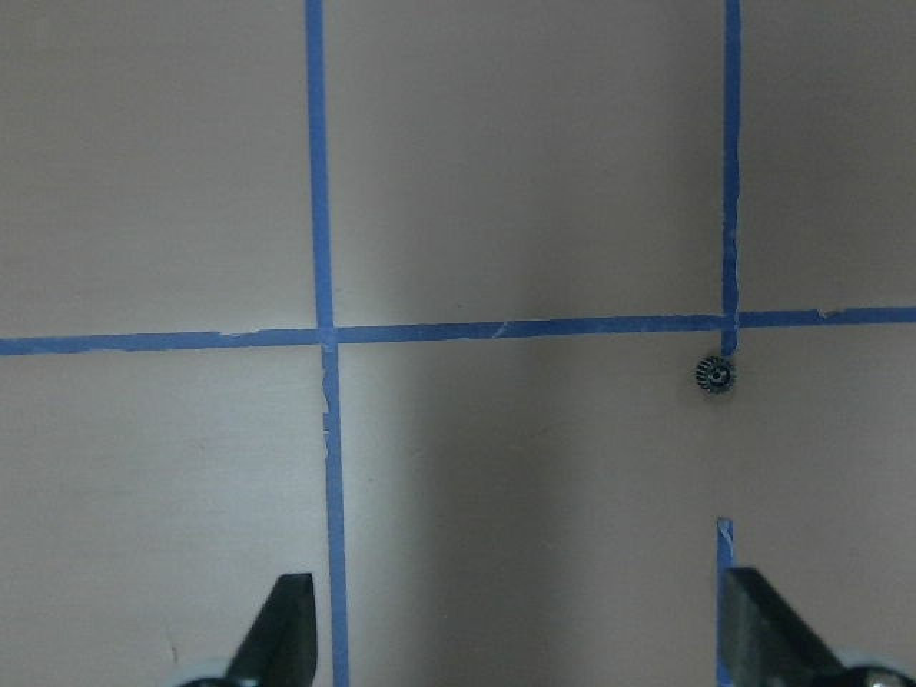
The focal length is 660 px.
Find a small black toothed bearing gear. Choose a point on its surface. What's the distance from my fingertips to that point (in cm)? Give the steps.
Where the fingertips would meet: pixel (513, 584), depth ≈ 16.0 cm
Small black toothed bearing gear: pixel (713, 372), depth ≈ 40.3 cm
Forward = object depth - fingertip depth = 40.3 - 16.0 = 24.3 cm
Right of the fingertips ≈ 14.0 cm
Down from the fingertips ≈ -4.1 cm
Total distance = √(forward² + right² + down²) = √(24.3² + 14.0² + (-4.1)²) = 28.3 cm
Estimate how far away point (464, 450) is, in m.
0.406
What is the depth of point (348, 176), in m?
0.391
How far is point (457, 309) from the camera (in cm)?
39.9
